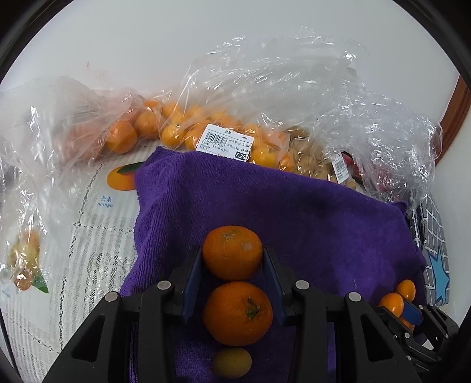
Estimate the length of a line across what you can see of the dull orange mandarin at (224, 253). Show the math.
Real size ≈ 3.8 cm
Edges: (202, 253), (262, 253)
Apparent size = 262 - 202 = 60 px
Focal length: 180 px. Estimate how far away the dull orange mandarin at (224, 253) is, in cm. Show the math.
Depth = focal length · real size / apparent size = 180 · 3.8 / 60 = 11.4 cm
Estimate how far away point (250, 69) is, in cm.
18.6
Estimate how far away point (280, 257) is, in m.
0.148
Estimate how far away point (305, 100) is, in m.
0.210
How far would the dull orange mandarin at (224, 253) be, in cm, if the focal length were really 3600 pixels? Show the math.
Depth = focal length · real size / apparent size = 3600 · 3.8 / 60 = 228.0 cm
